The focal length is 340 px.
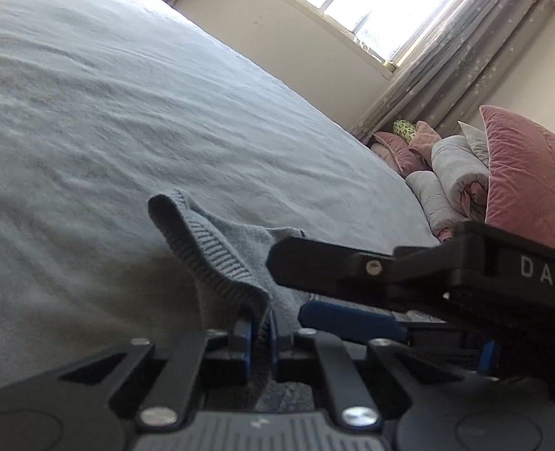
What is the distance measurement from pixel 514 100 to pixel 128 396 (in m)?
2.64

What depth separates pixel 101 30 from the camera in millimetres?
445

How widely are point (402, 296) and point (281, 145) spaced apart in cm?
46.0

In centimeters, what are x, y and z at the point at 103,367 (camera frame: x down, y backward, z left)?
(3.7, -7.5, 4.5)

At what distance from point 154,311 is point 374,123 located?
7.520 ft

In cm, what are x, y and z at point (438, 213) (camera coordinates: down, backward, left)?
(-4.2, -101.6, -51.6)

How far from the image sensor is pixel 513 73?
1.95 metres

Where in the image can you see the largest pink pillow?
(528, 178)

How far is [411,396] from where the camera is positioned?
64 millimetres

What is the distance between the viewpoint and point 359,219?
0.52 metres

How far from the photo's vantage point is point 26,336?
0.10 meters

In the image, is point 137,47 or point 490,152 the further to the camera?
point 490,152

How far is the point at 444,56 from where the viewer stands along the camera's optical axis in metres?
1.96

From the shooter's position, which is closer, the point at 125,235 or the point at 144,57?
the point at 125,235

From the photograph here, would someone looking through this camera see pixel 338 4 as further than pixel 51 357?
Yes

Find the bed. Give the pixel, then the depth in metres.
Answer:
[55,105], 0.222 metres

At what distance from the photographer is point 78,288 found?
0.442 ft

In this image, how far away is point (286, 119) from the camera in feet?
2.48

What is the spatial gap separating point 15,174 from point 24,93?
0.11 meters
